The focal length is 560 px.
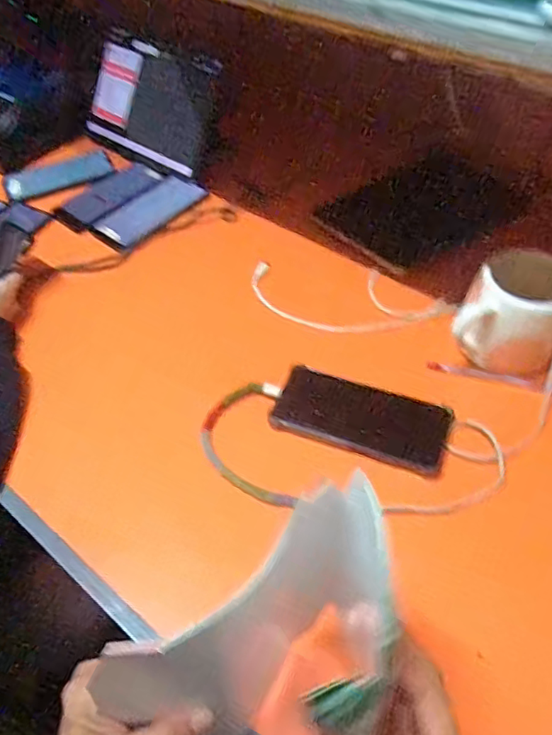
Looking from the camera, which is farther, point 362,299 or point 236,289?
point 236,289

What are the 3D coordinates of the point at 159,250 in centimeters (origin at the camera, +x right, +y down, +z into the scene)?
(-15.4, -15.2, 74.3)

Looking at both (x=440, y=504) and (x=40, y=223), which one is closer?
(x=440, y=504)

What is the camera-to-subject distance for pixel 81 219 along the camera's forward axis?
786 millimetres

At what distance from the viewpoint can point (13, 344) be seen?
0.635 m

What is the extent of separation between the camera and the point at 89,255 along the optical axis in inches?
29.43

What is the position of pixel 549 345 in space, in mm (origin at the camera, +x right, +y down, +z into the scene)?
(261, -19, 573)

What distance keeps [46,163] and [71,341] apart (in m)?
0.384

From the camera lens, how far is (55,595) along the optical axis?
504 millimetres

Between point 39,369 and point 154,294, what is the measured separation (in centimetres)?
17.3

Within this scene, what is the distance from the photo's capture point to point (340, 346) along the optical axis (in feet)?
2.133

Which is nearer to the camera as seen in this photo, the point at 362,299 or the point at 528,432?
the point at 528,432

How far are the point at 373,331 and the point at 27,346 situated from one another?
399 millimetres

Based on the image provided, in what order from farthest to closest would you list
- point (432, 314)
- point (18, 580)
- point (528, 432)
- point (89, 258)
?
point (89, 258), point (432, 314), point (528, 432), point (18, 580)

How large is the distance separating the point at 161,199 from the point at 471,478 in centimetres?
55.5

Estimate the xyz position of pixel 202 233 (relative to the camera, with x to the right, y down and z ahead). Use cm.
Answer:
(-10.2, -18.0, 77.6)

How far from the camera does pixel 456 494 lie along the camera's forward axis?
0.526 metres

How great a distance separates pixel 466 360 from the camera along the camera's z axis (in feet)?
2.007

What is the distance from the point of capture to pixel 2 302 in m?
0.636

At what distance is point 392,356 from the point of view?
633 millimetres

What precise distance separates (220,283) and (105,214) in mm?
197

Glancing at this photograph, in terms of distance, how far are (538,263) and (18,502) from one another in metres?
0.567

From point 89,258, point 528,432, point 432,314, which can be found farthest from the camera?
point 89,258
